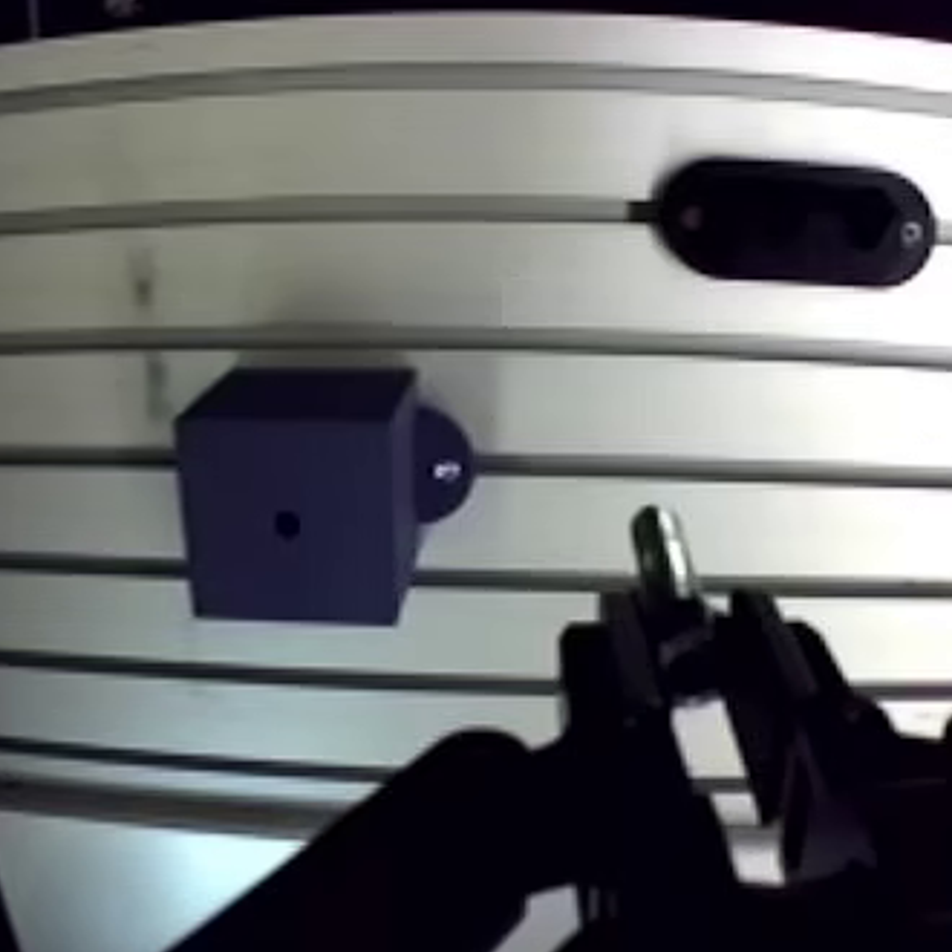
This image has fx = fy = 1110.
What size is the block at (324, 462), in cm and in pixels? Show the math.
Physical size ≈ 9.6 cm
Endpoints: (324, 367), (324, 621)
Apparent size = 621 − 367 = 254 px
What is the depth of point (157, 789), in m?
0.505
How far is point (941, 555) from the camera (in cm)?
43.7
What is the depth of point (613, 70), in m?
0.379
